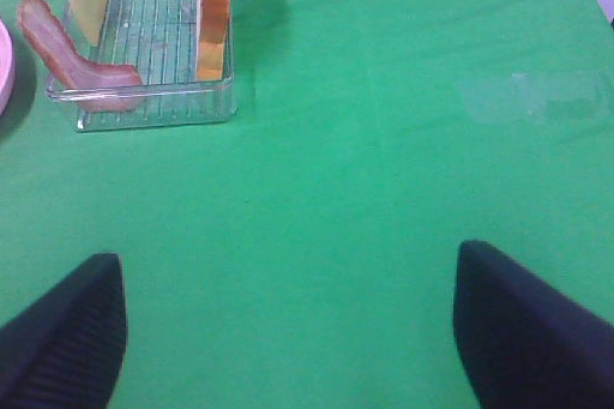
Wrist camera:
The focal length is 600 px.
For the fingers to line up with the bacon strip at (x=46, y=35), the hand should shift 0.160 meters to the left.
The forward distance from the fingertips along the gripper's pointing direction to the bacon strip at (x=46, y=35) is 0.325 meters.
